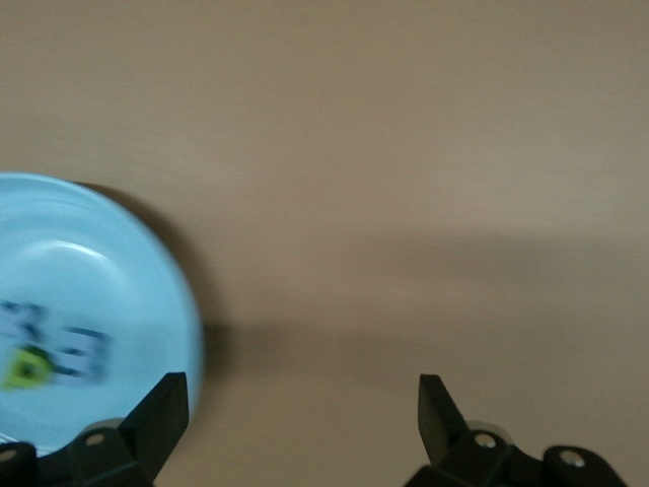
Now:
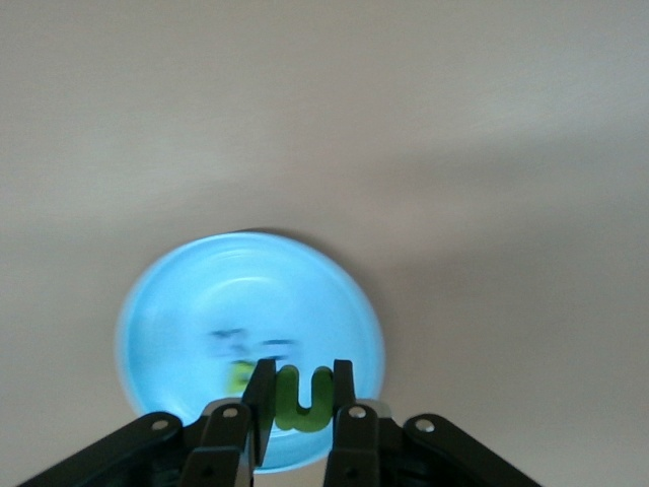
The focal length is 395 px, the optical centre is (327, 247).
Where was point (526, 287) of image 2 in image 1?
[404, 330]
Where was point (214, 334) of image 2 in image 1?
[2, 304]
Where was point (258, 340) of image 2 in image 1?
[59, 324]
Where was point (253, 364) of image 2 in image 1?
[44, 355]
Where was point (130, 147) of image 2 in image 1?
out of view
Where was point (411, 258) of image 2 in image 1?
[272, 263]
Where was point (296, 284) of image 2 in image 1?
[122, 263]
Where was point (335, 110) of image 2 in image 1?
[215, 62]
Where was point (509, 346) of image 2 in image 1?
[372, 400]
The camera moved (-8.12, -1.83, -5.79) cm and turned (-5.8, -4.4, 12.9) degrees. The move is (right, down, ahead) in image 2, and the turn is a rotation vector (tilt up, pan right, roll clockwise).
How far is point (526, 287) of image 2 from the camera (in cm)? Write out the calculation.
Same point in image 1: (404, 330)
Lens distortion: small
Corrected for the turn = (404, 330) rotated by (5.8, 4.4, -12.9) degrees = (447, 268)
Parallax in x = 447 - 526 = -79 px
Pixels from centre = 447 - 327 = 120 px
Depth = (focal length · move right - pixels from centre · move ahead) / parallax = (395 · (-8.12) - 120 · (-5.79)) / (-79) = (-3207.4 - (-694.8)) / (-79) = -2512.6 / (-79) = 31.8 cm
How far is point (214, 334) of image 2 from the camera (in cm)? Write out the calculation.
Same point in image 1: (2, 304)
Lens distortion: small
Corrected for the turn = (2, 304) rotated by (5.8, 4.4, -12.9) degrees = (69, 324)
Parallax in x = 69 - 214 = -145 px
Pixels from centre = 69 - 327 = -258 px
Depth = (focal length · move right - pixels from centre · move ahead) / parallax = (395 · (-8.12) - (-258) · (-5.79)) / (-145) = (-3207.4 - 1493.82) / (-145) = -4701.22 / (-145) = 32.4 cm
